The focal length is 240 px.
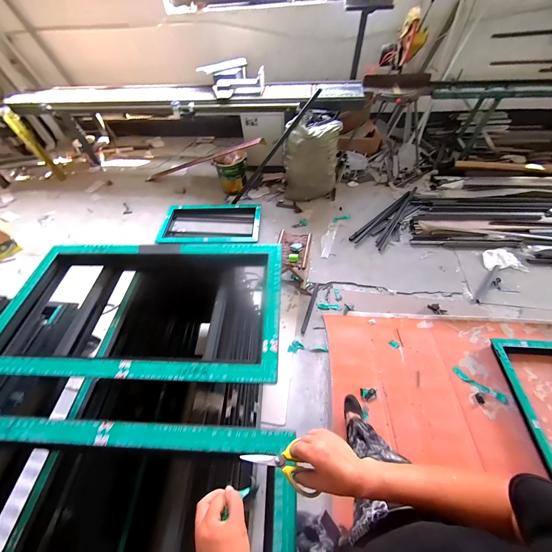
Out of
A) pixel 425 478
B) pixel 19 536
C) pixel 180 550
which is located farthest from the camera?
pixel 19 536

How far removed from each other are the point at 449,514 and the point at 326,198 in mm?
2463

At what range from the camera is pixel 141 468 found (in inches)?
38.04

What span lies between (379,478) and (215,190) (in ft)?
8.460

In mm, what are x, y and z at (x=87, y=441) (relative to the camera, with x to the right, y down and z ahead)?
(-447, 391, 559)

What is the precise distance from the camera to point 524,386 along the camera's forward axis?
1284 millimetres

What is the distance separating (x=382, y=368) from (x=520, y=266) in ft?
4.594

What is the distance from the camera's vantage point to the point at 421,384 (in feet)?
4.505

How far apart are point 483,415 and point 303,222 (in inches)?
70.57

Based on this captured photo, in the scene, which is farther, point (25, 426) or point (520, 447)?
point (520, 447)

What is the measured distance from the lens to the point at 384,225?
214.9 centimetres

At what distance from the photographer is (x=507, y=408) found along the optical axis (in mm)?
1249

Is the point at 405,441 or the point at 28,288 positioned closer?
the point at 28,288

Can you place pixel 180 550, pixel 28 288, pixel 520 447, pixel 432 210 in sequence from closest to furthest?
pixel 180 550 → pixel 28 288 → pixel 520 447 → pixel 432 210

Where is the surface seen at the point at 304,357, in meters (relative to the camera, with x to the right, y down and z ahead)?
(0.182, 0.513, 1.495)

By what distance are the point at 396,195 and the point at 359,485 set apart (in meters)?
2.582

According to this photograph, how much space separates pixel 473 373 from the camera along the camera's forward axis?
1395 millimetres

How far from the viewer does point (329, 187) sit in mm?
2259

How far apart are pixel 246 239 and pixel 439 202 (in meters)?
1.838

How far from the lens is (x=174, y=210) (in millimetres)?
2298

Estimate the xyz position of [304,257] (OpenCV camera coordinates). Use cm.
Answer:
(19.4, -12.5, 161.4)

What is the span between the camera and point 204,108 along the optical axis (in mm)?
2177

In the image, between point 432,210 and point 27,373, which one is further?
point 432,210
